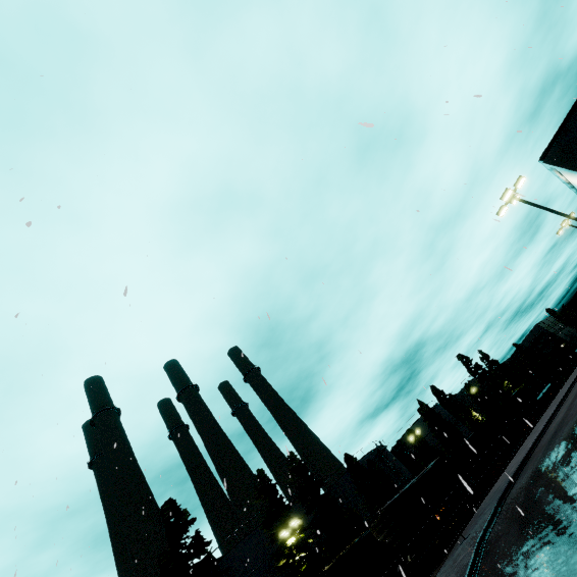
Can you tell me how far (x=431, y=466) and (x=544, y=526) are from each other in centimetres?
2285

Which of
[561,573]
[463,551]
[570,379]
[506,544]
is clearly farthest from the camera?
[570,379]

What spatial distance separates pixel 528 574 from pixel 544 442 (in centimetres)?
2169

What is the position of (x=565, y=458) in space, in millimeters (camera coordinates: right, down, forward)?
(14663, 9005, 16645)

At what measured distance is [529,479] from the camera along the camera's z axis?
794 inches

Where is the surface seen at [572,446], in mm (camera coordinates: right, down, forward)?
(15586, 8665, 17270)

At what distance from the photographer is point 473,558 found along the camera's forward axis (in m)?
15.8

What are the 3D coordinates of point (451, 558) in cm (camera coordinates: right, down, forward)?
(1095, 1807, 2093)

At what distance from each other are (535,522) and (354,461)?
36364 mm

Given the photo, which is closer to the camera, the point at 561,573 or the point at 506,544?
the point at 561,573

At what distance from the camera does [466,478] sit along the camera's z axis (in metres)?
33.6

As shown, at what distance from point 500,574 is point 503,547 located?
2.94 meters

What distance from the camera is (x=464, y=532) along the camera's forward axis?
24221 millimetres

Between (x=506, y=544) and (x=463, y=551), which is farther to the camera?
(x=463, y=551)

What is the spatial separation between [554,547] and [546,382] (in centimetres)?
5996

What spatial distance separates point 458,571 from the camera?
53.5 feet

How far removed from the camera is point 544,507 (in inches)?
521

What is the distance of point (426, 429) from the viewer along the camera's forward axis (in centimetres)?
6283

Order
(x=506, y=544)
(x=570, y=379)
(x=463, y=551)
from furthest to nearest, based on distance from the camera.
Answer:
1. (x=570, y=379)
2. (x=463, y=551)
3. (x=506, y=544)

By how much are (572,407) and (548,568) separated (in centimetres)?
2640

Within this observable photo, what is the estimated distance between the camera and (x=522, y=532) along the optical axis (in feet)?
43.3

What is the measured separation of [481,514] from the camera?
23699 mm
